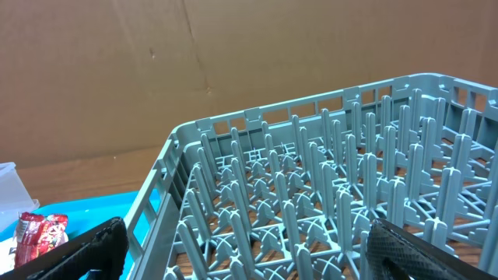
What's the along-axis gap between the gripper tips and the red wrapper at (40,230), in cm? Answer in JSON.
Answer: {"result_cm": 20.1}
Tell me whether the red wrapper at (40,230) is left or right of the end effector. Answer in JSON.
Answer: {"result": "left"}
